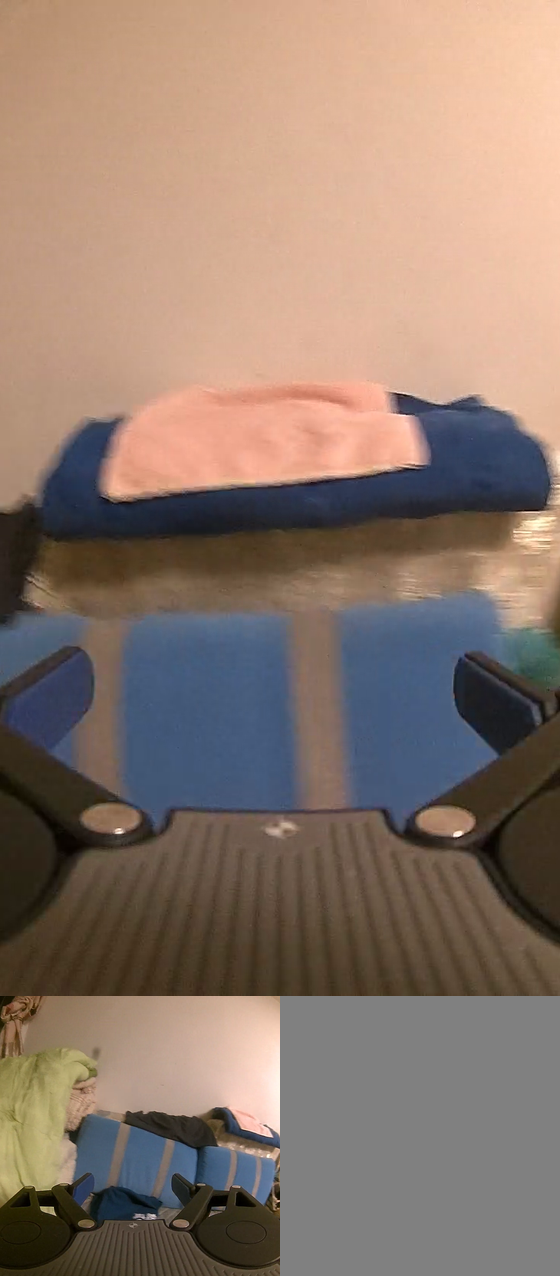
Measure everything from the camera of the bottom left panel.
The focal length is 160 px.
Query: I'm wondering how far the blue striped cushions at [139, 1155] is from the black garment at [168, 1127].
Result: 20.2 cm
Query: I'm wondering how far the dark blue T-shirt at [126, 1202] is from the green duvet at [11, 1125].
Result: 50.0 cm
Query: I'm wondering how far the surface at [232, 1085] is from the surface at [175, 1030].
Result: 52.6 cm
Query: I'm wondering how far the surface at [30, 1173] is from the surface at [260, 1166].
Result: 105.0 cm
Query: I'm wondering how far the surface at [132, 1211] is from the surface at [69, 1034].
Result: 113.6 cm
